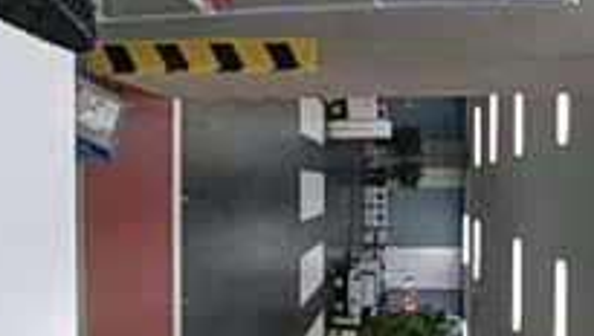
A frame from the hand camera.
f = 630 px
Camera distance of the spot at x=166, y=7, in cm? 210 cm
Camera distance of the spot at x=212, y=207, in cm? 367 cm
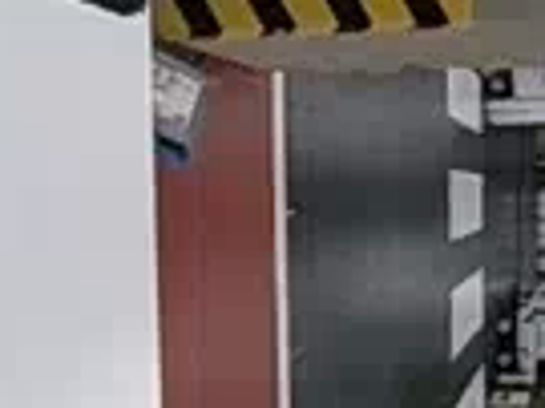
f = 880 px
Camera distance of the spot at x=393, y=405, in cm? 474 cm
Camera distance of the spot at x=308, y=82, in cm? 345 cm
